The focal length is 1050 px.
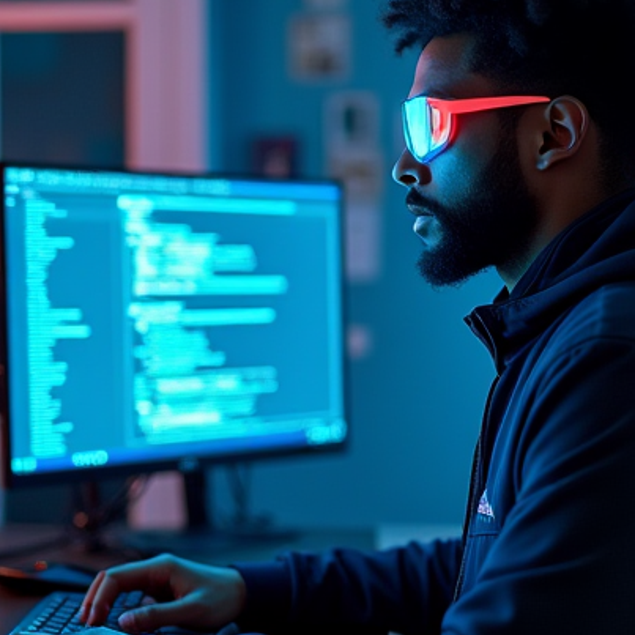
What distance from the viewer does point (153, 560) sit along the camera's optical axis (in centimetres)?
115

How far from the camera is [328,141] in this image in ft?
8.67

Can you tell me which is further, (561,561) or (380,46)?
(380,46)

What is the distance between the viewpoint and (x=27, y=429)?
4.60 ft

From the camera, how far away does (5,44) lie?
2.77m

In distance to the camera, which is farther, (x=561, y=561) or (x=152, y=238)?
(x=152, y=238)

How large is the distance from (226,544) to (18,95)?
1.71 m

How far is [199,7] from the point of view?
2574 millimetres

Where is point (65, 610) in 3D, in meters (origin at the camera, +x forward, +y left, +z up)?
(1.12, 0.27, -0.32)

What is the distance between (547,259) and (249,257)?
27.3 inches

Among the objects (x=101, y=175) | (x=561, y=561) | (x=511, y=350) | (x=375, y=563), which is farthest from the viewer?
(x=101, y=175)

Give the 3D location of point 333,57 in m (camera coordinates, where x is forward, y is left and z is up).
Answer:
(2.64, -0.04, 0.65)

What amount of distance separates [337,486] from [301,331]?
107cm

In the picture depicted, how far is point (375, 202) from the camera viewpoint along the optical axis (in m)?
2.63

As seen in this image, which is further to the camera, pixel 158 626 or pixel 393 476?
pixel 393 476

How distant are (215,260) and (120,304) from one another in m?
0.17

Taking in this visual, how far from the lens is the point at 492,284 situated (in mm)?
2584

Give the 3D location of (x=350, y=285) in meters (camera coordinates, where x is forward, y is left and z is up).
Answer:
(2.65, -0.08, 0.08)

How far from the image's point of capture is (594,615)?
0.73 meters

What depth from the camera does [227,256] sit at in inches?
63.2

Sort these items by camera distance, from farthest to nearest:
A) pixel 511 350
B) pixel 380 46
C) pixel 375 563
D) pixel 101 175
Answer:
pixel 380 46, pixel 101 175, pixel 375 563, pixel 511 350

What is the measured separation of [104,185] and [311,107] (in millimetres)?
1246

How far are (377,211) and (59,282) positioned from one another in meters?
1.31
